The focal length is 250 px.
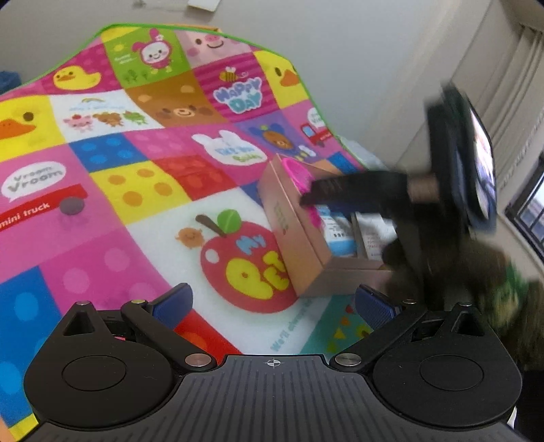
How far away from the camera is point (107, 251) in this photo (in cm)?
19.4

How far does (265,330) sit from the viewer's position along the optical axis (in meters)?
0.218

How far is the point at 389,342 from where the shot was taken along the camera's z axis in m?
0.068

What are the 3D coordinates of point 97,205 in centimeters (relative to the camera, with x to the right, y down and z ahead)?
(-18.3, -2.0, 21.9)

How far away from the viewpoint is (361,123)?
131.7 centimetres

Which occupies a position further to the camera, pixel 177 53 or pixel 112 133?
pixel 177 53

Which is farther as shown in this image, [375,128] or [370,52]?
[375,128]

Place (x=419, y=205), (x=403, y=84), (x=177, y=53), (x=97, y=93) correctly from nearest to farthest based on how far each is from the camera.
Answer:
(x=419, y=205)
(x=97, y=93)
(x=177, y=53)
(x=403, y=84)

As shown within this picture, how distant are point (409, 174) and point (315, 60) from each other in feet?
3.928

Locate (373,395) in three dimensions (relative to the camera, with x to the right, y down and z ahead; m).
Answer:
(0.024, 0.040, 0.047)

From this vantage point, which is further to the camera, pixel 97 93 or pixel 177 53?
pixel 177 53

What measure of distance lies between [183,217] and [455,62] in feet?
5.644

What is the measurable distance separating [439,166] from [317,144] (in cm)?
63.7

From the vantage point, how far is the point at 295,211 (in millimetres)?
290

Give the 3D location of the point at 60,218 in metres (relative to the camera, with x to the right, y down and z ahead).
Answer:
(-0.206, -0.006, 0.183)

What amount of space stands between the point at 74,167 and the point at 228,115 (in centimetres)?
43.4

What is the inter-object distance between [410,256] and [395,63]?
56.44 inches

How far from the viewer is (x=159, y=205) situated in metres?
0.267

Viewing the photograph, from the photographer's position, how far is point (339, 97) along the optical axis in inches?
47.25

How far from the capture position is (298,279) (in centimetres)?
27.0

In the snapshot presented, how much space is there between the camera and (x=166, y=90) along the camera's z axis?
0.522 m

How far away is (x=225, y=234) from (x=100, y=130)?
278 millimetres

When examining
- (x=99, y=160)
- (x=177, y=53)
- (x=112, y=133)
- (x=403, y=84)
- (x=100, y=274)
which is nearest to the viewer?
(x=100, y=274)
